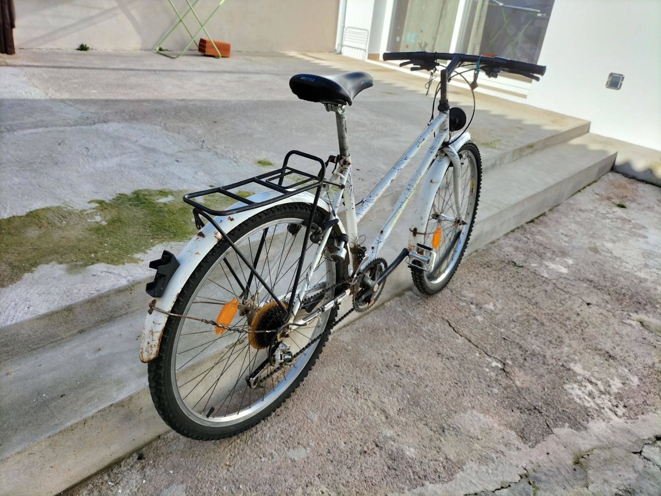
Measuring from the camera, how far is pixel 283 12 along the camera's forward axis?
787 centimetres

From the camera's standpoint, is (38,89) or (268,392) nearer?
(268,392)

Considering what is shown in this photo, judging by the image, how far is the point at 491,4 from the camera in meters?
6.95

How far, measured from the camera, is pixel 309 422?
192cm

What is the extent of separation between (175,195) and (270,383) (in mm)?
1303

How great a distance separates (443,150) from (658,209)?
3.32 metres

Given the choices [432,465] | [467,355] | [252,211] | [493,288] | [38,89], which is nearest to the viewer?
[252,211]

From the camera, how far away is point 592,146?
5.46 m

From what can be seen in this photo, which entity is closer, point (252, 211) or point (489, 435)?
point (252, 211)

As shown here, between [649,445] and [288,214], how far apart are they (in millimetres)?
1800

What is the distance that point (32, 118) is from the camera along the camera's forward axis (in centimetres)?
352

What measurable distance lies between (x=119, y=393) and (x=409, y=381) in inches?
48.1

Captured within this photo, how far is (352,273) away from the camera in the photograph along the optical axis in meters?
1.99

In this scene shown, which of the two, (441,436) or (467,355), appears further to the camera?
(467,355)

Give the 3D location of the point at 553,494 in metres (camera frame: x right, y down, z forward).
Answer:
(0.83, 0.91, 1.77)

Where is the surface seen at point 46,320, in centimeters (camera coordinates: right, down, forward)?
(-108, 27, 181)

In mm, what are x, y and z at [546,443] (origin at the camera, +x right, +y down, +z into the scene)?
(889, 804, 1967)

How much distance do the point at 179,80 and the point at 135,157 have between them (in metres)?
2.49

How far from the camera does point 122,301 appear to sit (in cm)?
201

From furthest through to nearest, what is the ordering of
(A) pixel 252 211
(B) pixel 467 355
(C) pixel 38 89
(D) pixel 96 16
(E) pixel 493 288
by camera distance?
(D) pixel 96 16 → (C) pixel 38 89 → (E) pixel 493 288 → (B) pixel 467 355 → (A) pixel 252 211

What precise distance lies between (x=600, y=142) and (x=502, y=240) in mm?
3031

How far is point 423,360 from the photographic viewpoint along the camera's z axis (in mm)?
2322

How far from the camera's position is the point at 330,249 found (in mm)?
1862
